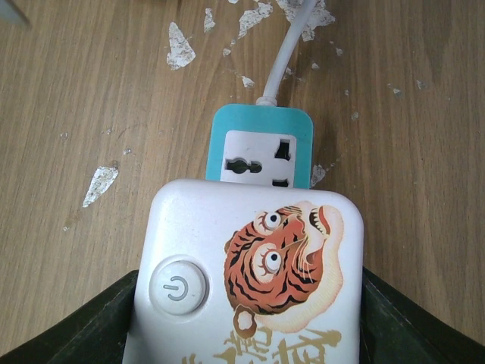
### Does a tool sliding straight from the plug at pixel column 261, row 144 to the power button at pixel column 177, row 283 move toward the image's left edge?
yes

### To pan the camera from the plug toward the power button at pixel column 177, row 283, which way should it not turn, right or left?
right

